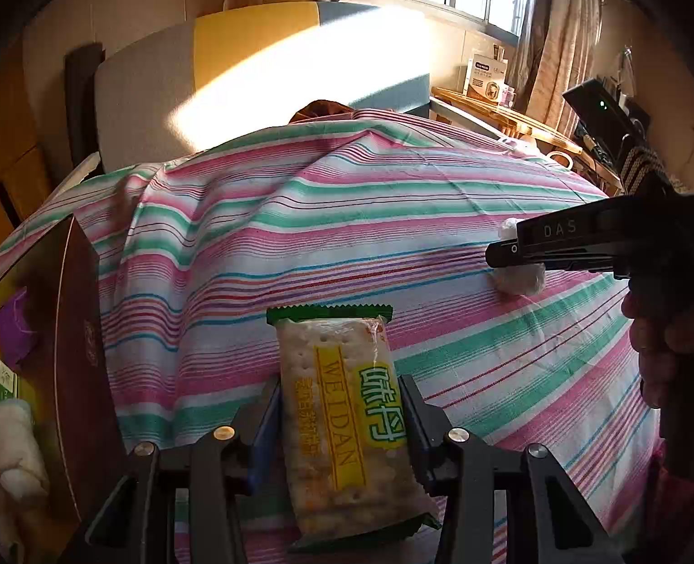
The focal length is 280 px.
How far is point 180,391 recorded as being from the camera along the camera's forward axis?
0.115 metres

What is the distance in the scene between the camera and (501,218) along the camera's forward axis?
10.31 inches

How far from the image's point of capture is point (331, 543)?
0.063 metres

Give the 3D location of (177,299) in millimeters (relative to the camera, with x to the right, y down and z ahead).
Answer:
(-116, 10, 165)

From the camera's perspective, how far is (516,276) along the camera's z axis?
0.175 meters

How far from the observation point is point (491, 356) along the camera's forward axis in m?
0.146

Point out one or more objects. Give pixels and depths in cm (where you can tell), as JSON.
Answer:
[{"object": "dark box", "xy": [77, 334]}, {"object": "flat glossy cracker pack", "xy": [342, 411], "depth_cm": 9.3}]

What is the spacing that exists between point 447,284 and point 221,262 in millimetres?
152

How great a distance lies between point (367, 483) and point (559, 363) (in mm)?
155

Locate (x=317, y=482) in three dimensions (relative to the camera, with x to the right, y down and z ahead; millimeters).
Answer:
(-10, 67, 76)

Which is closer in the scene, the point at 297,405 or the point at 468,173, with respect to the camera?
the point at 297,405

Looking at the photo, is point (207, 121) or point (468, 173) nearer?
point (468, 173)

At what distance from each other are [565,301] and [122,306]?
1.117 feet

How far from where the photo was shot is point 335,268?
0.184m

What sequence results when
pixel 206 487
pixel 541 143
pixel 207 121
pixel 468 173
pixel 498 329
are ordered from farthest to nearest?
pixel 541 143 > pixel 207 121 > pixel 468 173 > pixel 498 329 > pixel 206 487

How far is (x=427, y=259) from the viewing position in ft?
0.656

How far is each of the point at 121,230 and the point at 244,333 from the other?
20.1 centimetres

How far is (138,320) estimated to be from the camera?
13.5 centimetres
